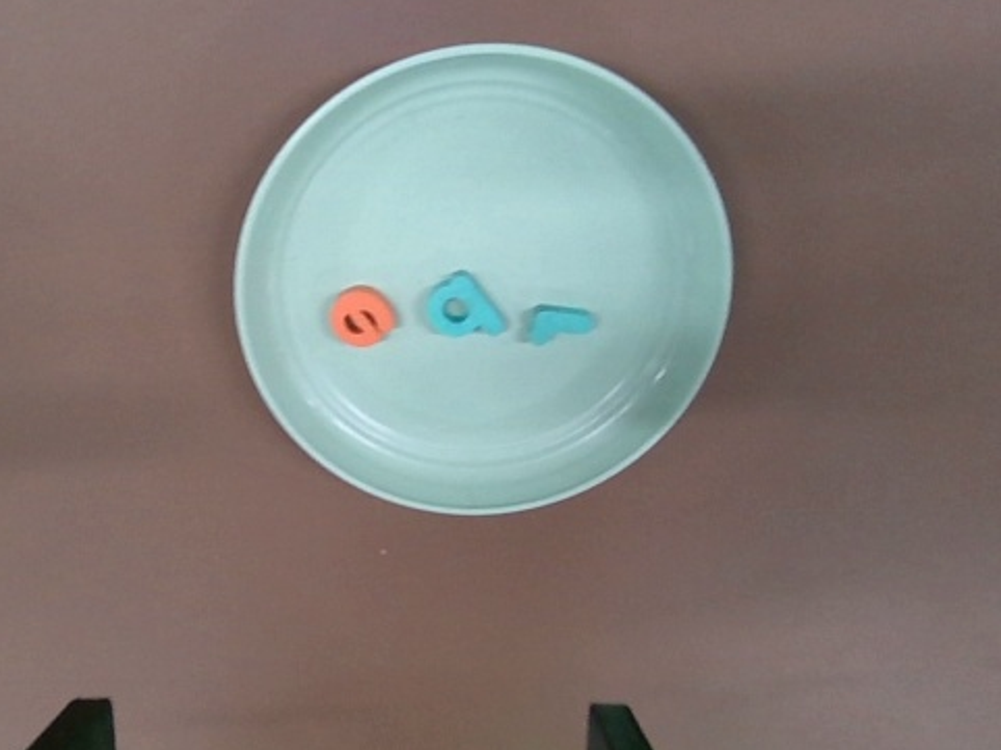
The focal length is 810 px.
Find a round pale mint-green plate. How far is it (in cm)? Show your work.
Position in the image: (520, 167)
Edge pixels: (235, 280), (729, 280)
Apparent span = 729 - 235 = 494 px
Real span ~ 19.6 cm
Distance from the camera = focal length * real span / apparent span = 810 * 19.6 / 494 = 32.1 cm
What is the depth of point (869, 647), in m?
0.449
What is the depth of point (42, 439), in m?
0.387
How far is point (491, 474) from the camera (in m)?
0.378
